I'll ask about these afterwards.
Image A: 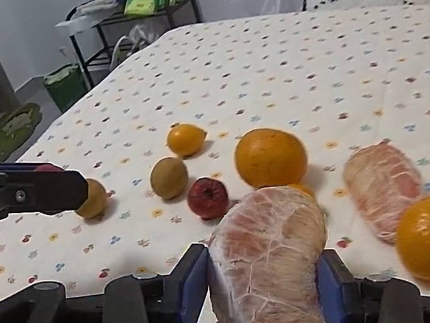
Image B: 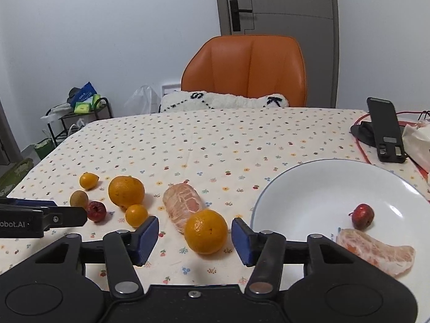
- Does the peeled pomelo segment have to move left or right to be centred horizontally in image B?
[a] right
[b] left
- b
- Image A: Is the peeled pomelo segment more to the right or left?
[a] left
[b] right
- b
